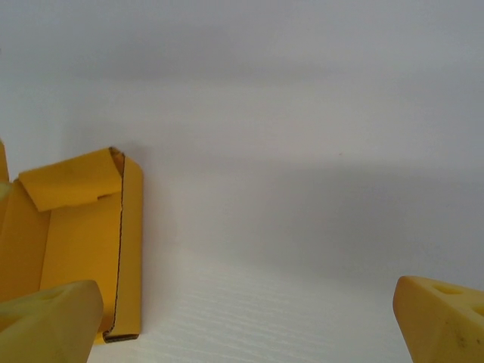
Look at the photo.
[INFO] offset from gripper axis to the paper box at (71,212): left: 16.4 centimetres; down: 7.5 centimetres
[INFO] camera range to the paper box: 27.7 centimetres
